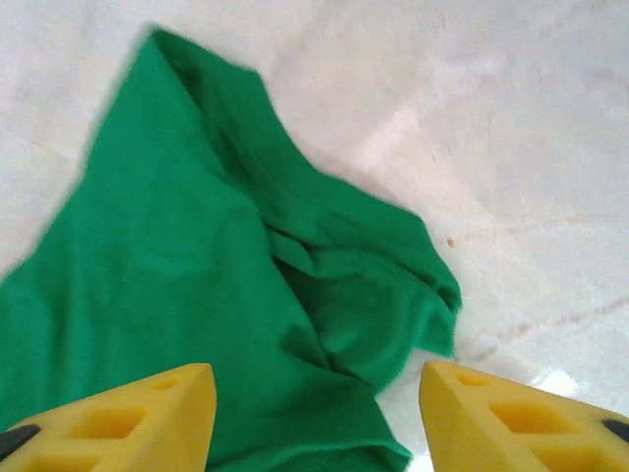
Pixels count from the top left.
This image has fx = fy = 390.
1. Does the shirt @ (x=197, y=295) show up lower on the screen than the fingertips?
no
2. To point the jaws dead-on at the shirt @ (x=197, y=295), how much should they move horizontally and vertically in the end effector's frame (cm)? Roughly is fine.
6 cm left / 4 cm down
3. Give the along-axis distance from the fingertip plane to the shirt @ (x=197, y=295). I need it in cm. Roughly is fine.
around 9 cm
